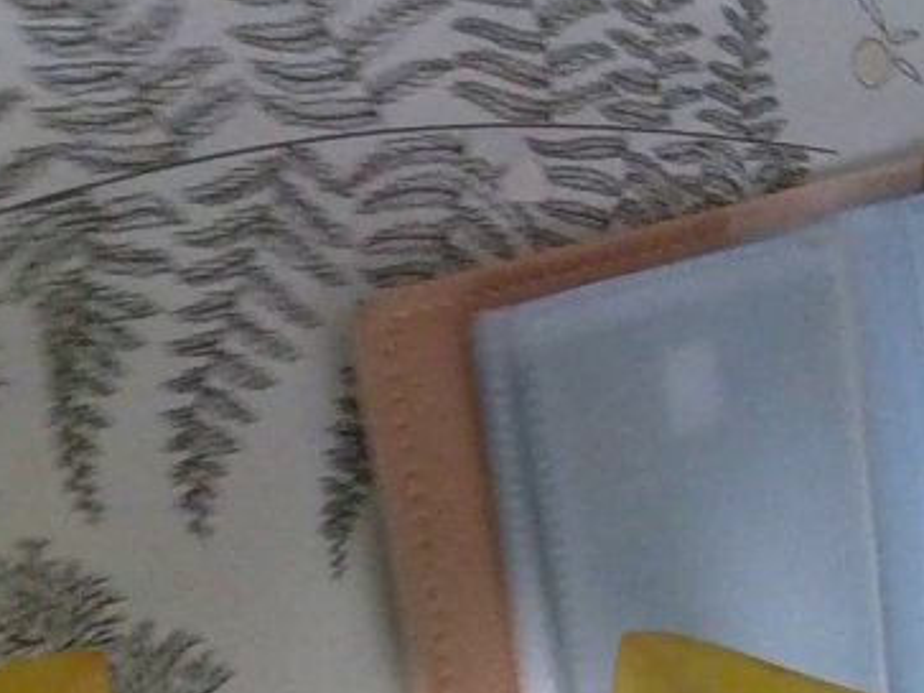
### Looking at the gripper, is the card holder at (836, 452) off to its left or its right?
right

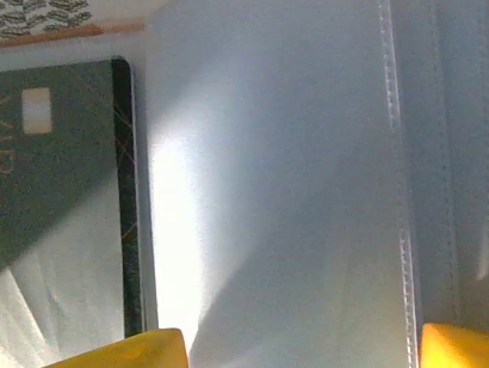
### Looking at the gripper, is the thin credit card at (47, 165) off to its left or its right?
left

